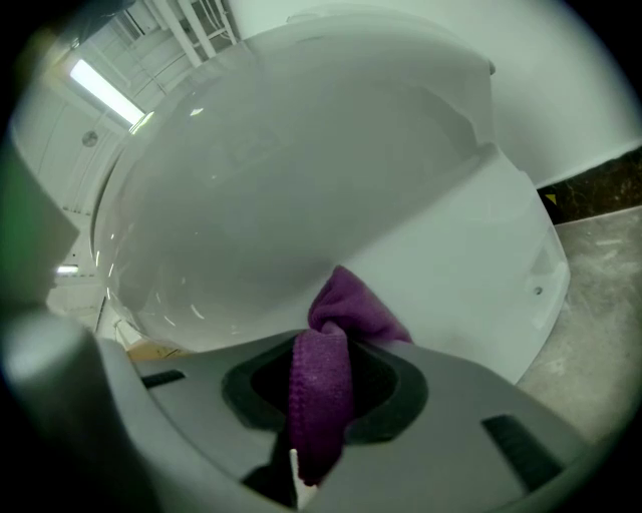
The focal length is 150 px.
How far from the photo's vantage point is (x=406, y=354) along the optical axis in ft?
0.209

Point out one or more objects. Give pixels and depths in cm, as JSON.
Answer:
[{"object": "cloth", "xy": [347, 306], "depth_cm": 10.2}]

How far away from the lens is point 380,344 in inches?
3.06

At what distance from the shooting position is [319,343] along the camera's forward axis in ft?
0.265

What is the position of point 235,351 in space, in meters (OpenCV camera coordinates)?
(-0.043, 0.047, 0.059)

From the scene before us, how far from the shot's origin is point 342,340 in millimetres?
88

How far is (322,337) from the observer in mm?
85

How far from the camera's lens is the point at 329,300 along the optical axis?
10.8 cm

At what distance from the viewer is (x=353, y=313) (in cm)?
10.0

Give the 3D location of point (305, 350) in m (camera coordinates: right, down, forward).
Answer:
(-0.011, 0.054, 0.076)

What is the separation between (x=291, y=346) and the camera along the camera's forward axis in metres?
0.076
